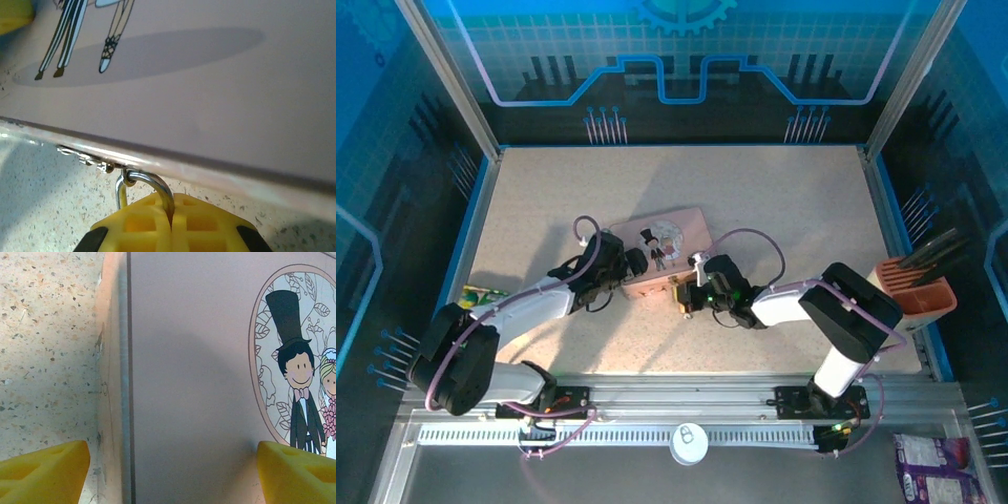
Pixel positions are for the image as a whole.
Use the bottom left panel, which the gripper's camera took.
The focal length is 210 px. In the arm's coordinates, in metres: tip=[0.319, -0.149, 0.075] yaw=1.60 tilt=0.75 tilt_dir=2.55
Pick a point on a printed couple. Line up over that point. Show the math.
Printed couple: at (304, 378)
Where the gripper would land: (170, 452)
Error right in the image ≈ 0.082 m
Error up in the image ≈ 0.038 m
Image right, in the arm's axes = (cos(yaw), sin(yaw)) = (cos(1.60), sin(1.60)) = (-0.029, 1.000)
Image up, in the arm's axes = (-sin(yaw), cos(yaw)) = (-1.000, -0.029)
Move = error right × image right + error up × image up = 0.082 × (-0.029, 1.000) + 0.038 × (-1.000, -0.029) = (-0.040, 0.081) m
Goal = tip + move = (0.319, -0.149) + (-0.040, 0.081) = (0.279, -0.068) m
Distance to move = √((-0.040)² + 0.081²) = 0.090 m
Lined up to begin with (within 0.02 m)? 0.090 ≥ 0.02, so no
